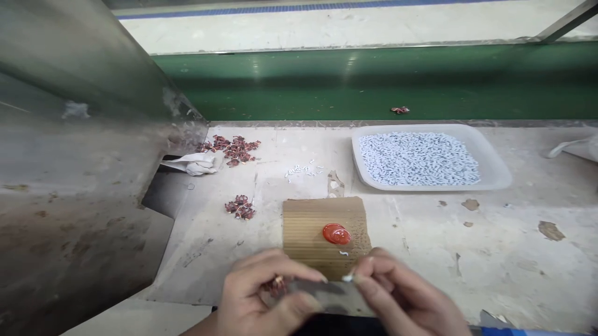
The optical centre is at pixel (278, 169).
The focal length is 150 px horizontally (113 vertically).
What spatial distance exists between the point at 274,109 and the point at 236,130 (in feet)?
4.54

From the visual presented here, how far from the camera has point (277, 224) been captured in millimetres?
255

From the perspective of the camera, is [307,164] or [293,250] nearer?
[293,250]

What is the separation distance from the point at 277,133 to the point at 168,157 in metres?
0.22

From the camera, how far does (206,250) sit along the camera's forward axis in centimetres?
24.3

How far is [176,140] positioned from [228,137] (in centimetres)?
10.9

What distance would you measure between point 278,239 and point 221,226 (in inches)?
4.07

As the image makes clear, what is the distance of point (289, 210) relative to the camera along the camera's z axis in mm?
259

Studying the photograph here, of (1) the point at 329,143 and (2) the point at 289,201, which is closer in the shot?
(2) the point at 289,201

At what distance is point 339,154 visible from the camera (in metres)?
0.31

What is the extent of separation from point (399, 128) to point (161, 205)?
19.28 inches

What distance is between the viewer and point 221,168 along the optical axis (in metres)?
0.31

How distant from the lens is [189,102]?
277 millimetres

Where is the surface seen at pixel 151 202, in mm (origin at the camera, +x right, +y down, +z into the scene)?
(-247, 84, 287)

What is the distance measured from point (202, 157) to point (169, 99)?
12.8cm

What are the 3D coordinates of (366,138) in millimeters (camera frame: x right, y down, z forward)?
(166, -80, 277)

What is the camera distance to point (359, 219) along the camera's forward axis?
24.9 centimetres

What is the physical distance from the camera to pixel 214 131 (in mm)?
350

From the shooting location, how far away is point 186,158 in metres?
0.26

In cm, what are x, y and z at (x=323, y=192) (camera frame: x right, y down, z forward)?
(8.4, 5.5, 27.4)

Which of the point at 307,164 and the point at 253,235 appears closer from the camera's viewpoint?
the point at 253,235
